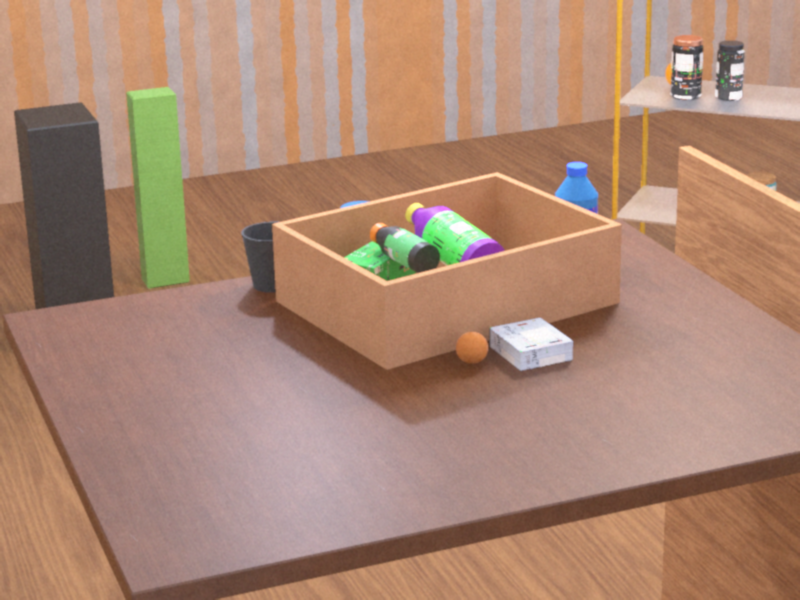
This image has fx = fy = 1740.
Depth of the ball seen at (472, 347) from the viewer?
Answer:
roughly 2.31 meters
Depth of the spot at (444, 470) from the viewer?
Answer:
roughly 2.05 meters
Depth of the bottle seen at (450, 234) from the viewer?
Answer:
roughly 2.42 meters
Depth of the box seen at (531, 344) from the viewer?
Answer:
roughly 2.32 meters
